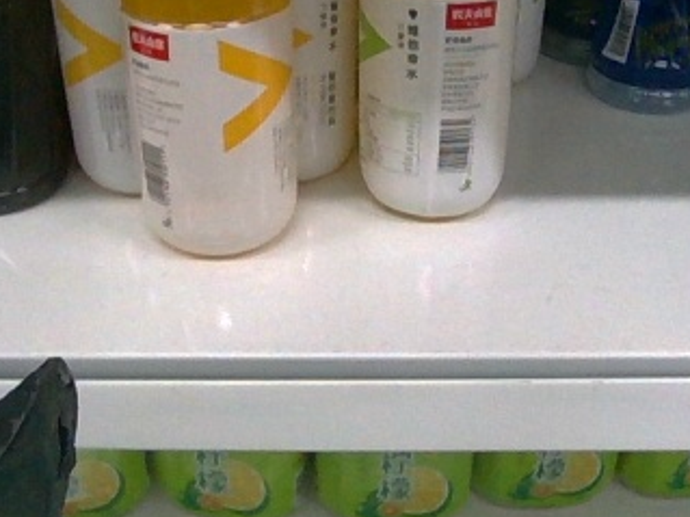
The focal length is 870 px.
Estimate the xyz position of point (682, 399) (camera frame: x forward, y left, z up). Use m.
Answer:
(0.318, -0.123, -0.051)

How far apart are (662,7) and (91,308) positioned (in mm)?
323

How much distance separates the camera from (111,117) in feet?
1.223

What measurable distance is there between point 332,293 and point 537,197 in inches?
4.62

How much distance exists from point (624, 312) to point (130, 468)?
0.346 m

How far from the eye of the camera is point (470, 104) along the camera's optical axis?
1.153ft

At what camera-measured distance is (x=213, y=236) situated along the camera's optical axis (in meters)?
0.350

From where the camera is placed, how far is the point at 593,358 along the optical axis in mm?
316

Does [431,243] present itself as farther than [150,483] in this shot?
No

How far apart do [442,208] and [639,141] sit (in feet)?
0.440

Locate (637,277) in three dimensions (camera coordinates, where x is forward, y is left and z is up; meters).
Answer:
(0.351, -0.119, -0.008)

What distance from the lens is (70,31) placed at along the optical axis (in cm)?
35.5

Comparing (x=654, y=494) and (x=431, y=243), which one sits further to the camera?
(x=654, y=494)

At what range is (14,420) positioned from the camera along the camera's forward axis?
8.8 centimetres

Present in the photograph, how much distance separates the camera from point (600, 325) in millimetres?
328

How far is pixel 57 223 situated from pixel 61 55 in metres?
0.074

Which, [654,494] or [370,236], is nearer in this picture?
[370,236]

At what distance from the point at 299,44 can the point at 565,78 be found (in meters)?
0.209

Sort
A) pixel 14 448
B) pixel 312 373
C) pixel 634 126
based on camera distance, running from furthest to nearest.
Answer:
pixel 634 126, pixel 312 373, pixel 14 448

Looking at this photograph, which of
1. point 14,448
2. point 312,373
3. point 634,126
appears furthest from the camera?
point 634,126

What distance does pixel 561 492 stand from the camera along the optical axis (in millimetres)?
551

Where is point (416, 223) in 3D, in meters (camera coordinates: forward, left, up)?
(0.379, -0.032, 0.015)

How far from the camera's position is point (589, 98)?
48.4 centimetres
